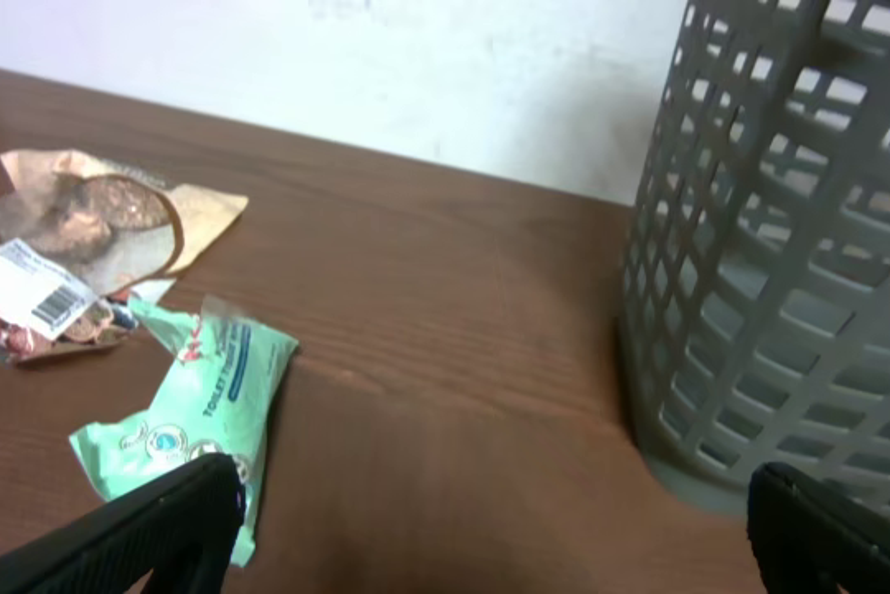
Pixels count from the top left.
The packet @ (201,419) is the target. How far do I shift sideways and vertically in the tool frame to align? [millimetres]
Left by 122 mm; down by 71 mm
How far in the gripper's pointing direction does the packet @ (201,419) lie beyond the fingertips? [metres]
Approx. 0.105 m
